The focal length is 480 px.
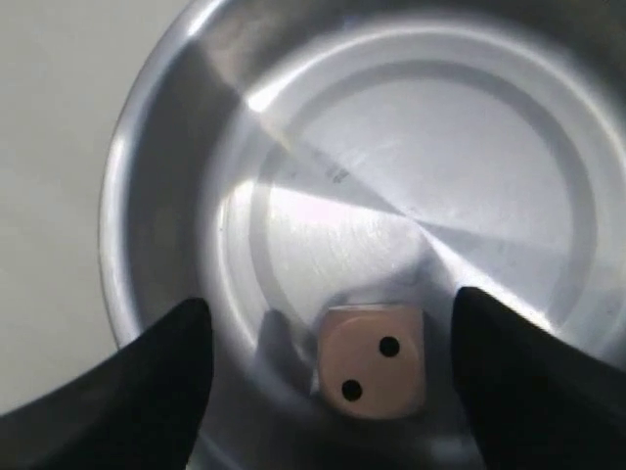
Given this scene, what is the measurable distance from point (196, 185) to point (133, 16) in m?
0.089

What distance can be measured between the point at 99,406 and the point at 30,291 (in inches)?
5.77

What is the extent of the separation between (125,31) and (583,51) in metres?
0.174

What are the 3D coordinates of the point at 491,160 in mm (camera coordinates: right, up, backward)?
(62, 19, -166)

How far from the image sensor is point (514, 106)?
0.167 metres

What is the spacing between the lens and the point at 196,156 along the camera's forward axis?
0.555 ft

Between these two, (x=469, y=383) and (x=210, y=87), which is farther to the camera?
(x=210, y=87)

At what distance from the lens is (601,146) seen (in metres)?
0.157

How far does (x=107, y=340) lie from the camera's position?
183 mm

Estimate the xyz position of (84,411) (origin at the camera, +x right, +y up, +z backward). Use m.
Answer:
(-0.032, -0.028, -0.068)

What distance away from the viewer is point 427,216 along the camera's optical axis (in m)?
0.167

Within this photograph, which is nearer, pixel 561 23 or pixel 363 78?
pixel 561 23

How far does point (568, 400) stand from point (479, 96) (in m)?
0.126

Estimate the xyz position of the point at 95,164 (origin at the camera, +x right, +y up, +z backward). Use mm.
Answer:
(-88, 21, -197)

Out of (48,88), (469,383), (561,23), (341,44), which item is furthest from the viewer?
(48,88)

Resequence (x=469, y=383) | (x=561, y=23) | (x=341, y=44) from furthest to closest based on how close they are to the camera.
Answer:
(x=341, y=44) → (x=561, y=23) → (x=469, y=383)

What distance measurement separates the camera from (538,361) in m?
0.080

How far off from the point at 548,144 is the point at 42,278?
194 mm

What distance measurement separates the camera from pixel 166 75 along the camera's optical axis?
0.149 metres

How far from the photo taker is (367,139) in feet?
0.574

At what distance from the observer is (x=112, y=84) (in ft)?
0.662

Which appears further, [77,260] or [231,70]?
[77,260]

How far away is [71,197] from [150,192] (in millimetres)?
64
